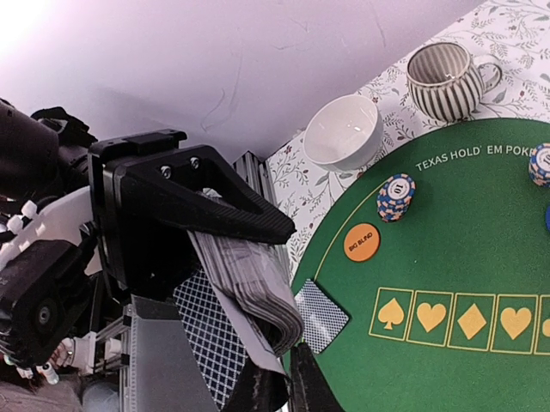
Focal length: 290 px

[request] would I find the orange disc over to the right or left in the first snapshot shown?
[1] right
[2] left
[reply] [1] right
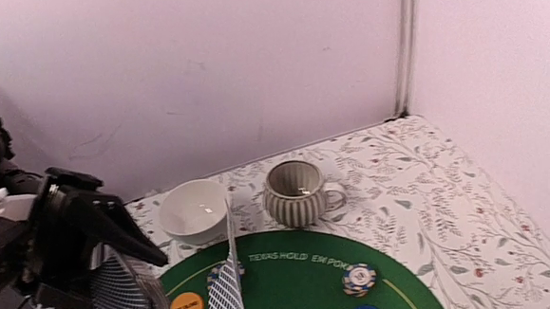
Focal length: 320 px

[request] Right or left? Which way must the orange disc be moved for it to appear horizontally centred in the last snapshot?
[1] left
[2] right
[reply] [2] right
